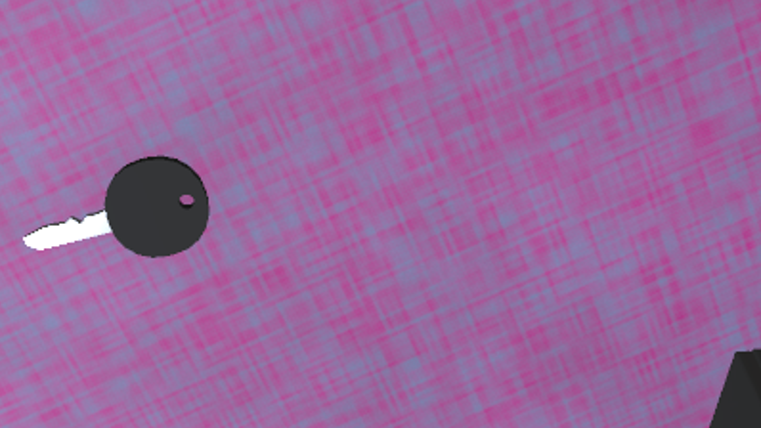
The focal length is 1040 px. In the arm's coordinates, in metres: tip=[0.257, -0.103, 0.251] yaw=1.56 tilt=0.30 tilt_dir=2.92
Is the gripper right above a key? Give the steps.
Key: pixel (140, 211)
Going straight down, the gripper lands at: (266, 89)
Error right in the image: about -0.034 m
Error up in the image: about -0.032 m
Image right, in the arm's axes = (cos(yaw), sin(yaw)) = (cos(1.56), sin(1.56)) = (0.011, 1.000)
Image up, in the arm's axes = (-sin(yaw), cos(yaw)) = (-1.000, 0.011)
Move = error right * image right + error up * image up = -0.034 * (0.011, 1.000) + (-0.032) * (-1.000, 0.011) = (0.032, -0.034) m
New position = tip + move = (0.257, -0.103) + (0.032, -0.034) = (0.289, -0.137) m
Length of the move = sqrt(0.032^2 + (-0.034)^2) = 0.047 m
Lined up (within 0.02 m)? 0.047 >= 0.02, so no
